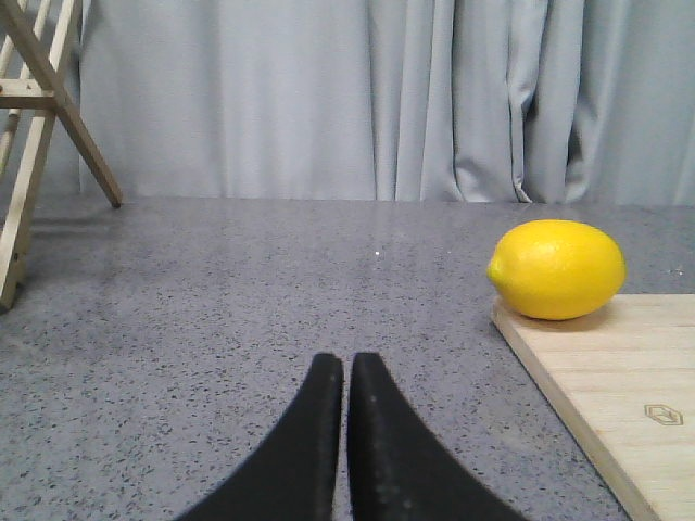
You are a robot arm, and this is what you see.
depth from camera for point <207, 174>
about 68.8 centimetres
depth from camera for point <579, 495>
about 23.5 centimetres
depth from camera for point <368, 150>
about 69.1 centimetres
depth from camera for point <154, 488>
about 23.2 centimetres
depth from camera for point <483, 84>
about 65.3 centimetres
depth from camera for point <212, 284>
about 43.6 centimetres
